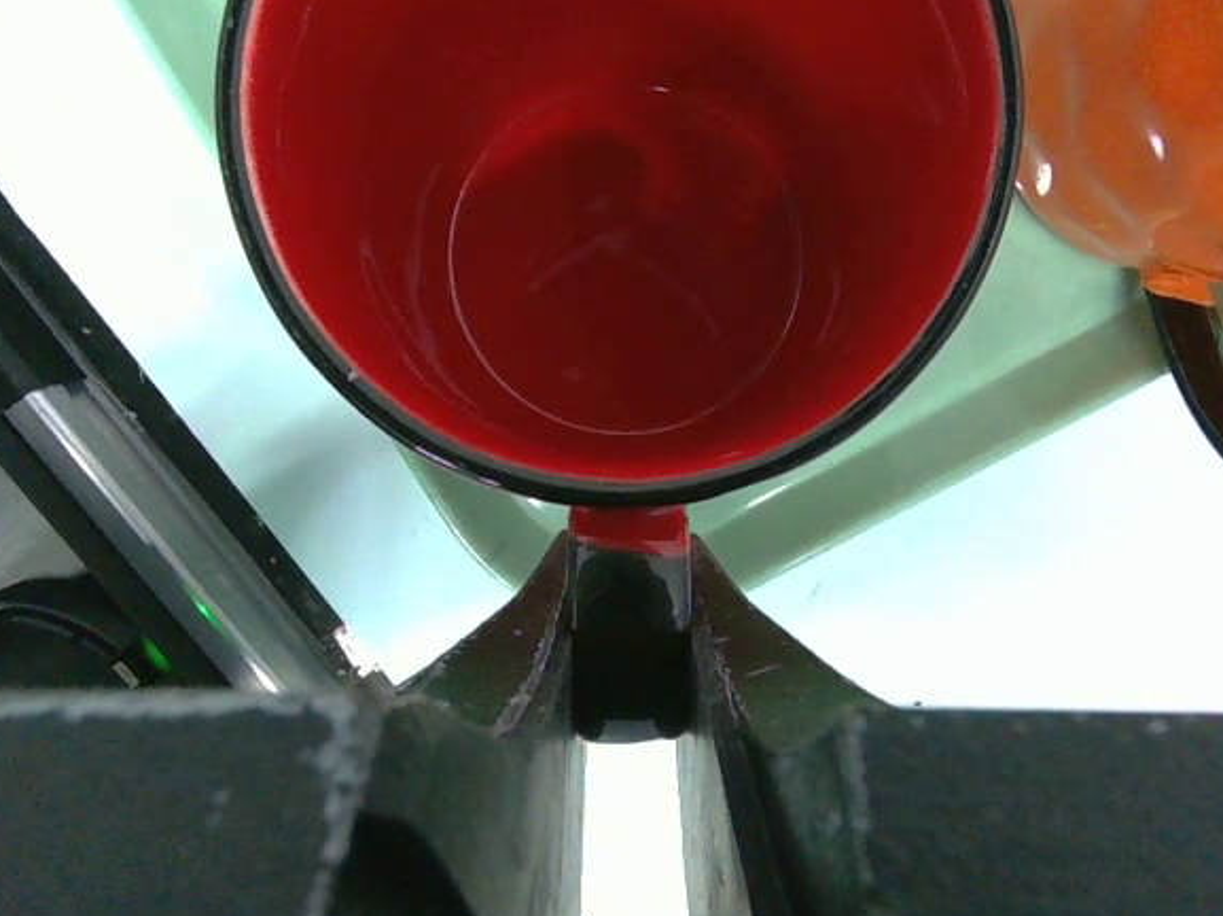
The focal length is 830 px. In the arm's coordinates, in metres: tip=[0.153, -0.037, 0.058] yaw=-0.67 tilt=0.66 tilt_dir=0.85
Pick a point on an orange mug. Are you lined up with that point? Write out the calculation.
Orange mug: pixel (1164, 155)
Where the gripper would land if lowered vertically: (632, 550)
Error right in the image ≈ 0.080 m
Error up in the image ≈ 0.066 m
Image right, in the arm's axes = (cos(yaw), sin(yaw)) = (cos(-0.67), sin(-0.67)) = (0.784, -0.621)
Image up, in the arm's axes = (-sin(yaw), cos(yaw)) = (0.621, 0.784)
Move = error right × image right + error up × image up = 0.080 × (0.784, -0.621) + 0.066 × (0.621, 0.784) = (0.104, 0.002) m
Goal = tip + move = (0.153, -0.037) + (0.104, 0.002) = (0.257, -0.035) m
Length of the move = √(0.104² + 0.002²) = 0.104 m
Lined up (within 0.02 m)? 0.104 ≥ 0.02, so no
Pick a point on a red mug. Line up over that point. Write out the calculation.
Red mug: pixel (617, 219)
Where the gripper would land if lowered vertically: (632, 550)
Error right in the image ≈ -0.002 m
Error up in the image ≈ 0.059 m
Image right, in the arm's axes = (cos(yaw), sin(yaw)) = (cos(-0.67), sin(-0.67)) = (0.784, -0.621)
Image up, in the arm's axes = (-sin(yaw), cos(yaw)) = (0.621, 0.784)
Move = error right × image right + error up × image up = -0.002 × (0.784, -0.621) + 0.059 × (0.621, 0.784) = (0.035, 0.047) m
Goal = tip + move = (0.153, -0.037) + (0.035, 0.047) = (0.188, 0.010) m
Length of the move = √(0.035² + 0.047²) = 0.059 m
Lined up to begin with (within 0.02 m)? 0.059 ≥ 0.02, so no
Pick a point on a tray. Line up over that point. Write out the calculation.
Tray: pixel (1056, 340)
Where the gripper would land if lowered vertically: (632, 550)
Error right in the image ≈ 0.099 m
Error up in the image ≈ 0.033 m
Image right, in the arm's axes = (cos(yaw), sin(yaw)) = (cos(-0.67), sin(-0.67)) = (0.784, -0.621)
Image up, in the arm's axes = (-sin(yaw), cos(yaw)) = (0.621, 0.784)
Move = error right × image right + error up × image up = 0.099 × (0.784, -0.621) + 0.033 × (0.621, 0.784) = (0.098, -0.036) m
Goal = tip + move = (0.153, -0.037) + (0.098, -0.036) = (0.251, -0.073) m
Length of the move = √(0.098² + (-0.036)²) = 0.104 m
Lined up to begin with (within 0.02 m)? 0.104 ≥ 0.02, so no
